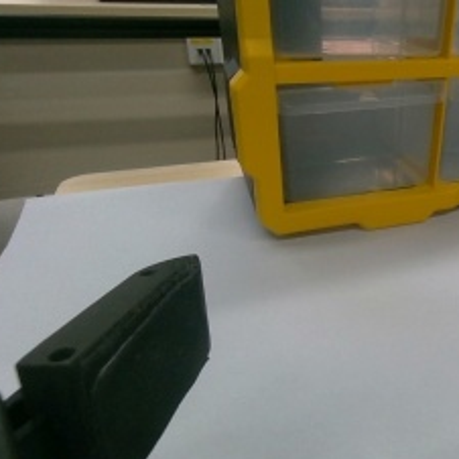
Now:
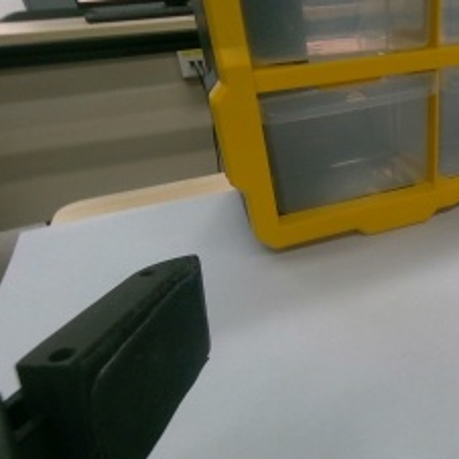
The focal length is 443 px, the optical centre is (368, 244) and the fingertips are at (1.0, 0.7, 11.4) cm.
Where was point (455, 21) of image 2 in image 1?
out of view
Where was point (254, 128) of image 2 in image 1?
[271, 118]
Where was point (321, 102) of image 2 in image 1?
[335, 99]
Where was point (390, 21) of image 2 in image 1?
[405, 28]
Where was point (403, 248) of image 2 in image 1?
[399, 245]
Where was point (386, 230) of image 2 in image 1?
[385, 227]
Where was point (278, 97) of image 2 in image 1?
[295, 90]
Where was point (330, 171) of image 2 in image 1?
[335, 166]
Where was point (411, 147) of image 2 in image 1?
[414, 150]
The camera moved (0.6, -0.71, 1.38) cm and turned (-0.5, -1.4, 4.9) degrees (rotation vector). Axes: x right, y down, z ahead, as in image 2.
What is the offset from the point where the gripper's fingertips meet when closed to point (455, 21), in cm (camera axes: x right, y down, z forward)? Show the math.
Same point in image 1: out of view, so can't triangulate
Estimated depth ≈ 28.1 cm
Right of the camera ≈ 5.6 cm
Down from the camera ≈ -14.3 cm
From the fingertips = (right, down, depth) - fingertips = (5.6, -14.3, 28.1) - (1.0, 0.7, 11.4) = (4.6, -15.0, 16.7) cm
If I closed now, would that point be between the fingertips? no
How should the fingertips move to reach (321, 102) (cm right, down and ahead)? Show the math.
Same point in image 1: (335, 99)
Lens distortion: small
Corrected for the turn = (335, 99) rotated by (0.5, 1.4, -4.9) degrees = (333, 98)
Shift in x = 333 - 321 = 12 px
Pixels from centre = 333 - 368 = -35 px
Depth = (focal length * move right - pixels from centre * move ahead) / shift = (443 * 0.6 - (-35) * 1.38) / 12 = (265.8 - (-48.3)) / 12 = 314.1 / 12 = 26.2 cm
Right of the camera = (x - centre x) * depth / focal length = (321 - 368) * 26.2 / 443 = -2.8 cm
Down from the camera = (y - centre y) * depth / focal length = (102 - 244) * 26.2 / 443 = -8.4 cm
From the fingertips = (right, down, depth) - fingertips = (-2.8, -8.4, 26.2) - (1.0, 0.7, 11.4) = (-3.8, -9.1, 14.8) cm
If I closed now, would that point be between the fingertips? no
